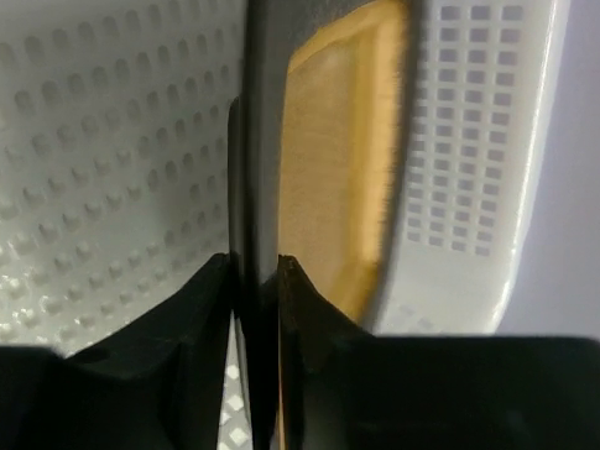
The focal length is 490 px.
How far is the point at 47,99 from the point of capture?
0.166 m

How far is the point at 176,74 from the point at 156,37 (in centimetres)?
1.7

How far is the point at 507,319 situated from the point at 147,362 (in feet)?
0.991

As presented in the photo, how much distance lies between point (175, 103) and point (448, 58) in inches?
5.44

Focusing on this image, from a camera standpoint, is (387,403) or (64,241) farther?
(64,241)

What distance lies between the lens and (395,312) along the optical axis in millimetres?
296

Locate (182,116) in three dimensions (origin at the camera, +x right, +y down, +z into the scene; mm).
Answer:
(-52, -48, 211)

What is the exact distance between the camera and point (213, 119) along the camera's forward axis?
0.735 feet

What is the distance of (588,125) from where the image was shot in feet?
0.781

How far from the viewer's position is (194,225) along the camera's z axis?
9.25 inches

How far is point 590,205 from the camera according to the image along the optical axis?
0.254 meters

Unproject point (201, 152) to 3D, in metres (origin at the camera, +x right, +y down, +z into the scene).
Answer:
(-0.047, -0.034, 0.225)

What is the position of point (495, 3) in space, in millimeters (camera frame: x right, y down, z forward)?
(89, -101, 221)

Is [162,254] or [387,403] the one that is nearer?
[387,403]

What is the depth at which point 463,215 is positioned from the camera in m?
0.284

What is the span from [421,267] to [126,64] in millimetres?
208

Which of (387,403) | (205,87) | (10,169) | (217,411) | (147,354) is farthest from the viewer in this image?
(205,87)

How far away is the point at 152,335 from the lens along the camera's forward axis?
83mm

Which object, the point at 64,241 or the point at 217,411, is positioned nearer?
the point at 217,411

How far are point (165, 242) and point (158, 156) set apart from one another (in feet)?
0.138

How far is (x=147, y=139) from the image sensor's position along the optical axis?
7.95 inches

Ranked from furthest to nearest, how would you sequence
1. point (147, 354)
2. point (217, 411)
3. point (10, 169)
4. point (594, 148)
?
point (594, 148)
point (10, 169)
point (217, 411)
point (147, 354)

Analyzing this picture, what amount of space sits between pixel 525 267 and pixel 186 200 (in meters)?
0.204
